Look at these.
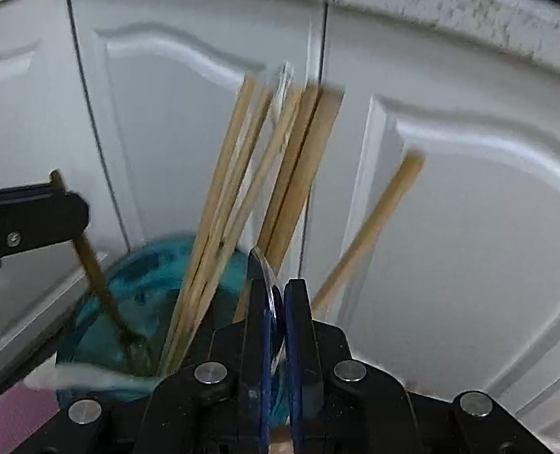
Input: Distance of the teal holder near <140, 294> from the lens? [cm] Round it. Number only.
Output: 22
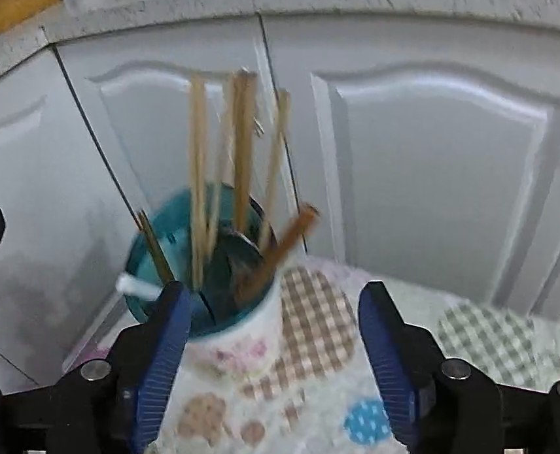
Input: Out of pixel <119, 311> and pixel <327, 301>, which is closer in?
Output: pixel <327, 301>
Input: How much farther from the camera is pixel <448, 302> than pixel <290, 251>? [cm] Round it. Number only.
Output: 14
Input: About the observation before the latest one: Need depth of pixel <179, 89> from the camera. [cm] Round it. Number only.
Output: 51
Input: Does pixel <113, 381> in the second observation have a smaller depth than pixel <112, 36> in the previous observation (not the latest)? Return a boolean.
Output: true
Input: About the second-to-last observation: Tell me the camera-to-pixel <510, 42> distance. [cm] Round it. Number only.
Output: 25
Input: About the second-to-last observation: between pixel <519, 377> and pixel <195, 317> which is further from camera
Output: pixel <519, 377>
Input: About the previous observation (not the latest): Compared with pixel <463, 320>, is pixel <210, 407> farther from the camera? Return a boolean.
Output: false
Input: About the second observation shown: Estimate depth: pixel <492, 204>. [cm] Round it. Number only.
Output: 51
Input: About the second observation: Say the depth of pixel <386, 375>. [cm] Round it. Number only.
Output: 10
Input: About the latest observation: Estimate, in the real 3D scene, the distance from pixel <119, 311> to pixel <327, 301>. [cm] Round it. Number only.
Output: 73
